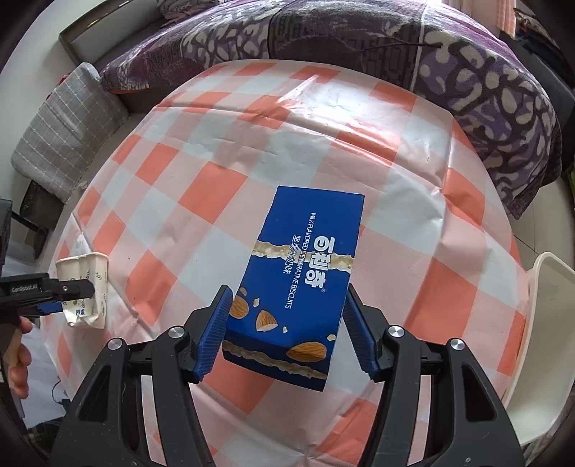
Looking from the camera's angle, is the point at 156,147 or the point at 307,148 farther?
the point at 156,147

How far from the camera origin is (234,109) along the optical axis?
23.1 cm

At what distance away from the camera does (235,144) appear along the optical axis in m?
0.215

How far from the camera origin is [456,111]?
217mm

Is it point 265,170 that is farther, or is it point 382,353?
point 265,170

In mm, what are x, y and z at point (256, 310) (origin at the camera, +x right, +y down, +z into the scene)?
(-14, 36, 99)

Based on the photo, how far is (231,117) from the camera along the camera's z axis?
8.91 inches

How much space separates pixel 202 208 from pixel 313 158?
111mm

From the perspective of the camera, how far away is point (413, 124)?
0.194m

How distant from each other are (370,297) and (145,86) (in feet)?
3.111

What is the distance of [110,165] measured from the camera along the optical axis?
10.65 inches

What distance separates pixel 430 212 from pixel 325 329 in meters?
0.128

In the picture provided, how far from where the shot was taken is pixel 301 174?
0.187m

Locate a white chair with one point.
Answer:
[550,323]

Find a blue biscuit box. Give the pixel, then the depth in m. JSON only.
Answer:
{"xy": [302, 266], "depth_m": 0.105}

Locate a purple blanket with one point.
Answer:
(467, 72)

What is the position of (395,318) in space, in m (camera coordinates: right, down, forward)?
(0.074, 0.058, 0.132)

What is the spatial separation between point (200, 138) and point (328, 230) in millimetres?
206

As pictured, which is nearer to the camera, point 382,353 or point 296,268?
point 382,353

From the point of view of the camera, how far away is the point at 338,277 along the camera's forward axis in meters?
0.099
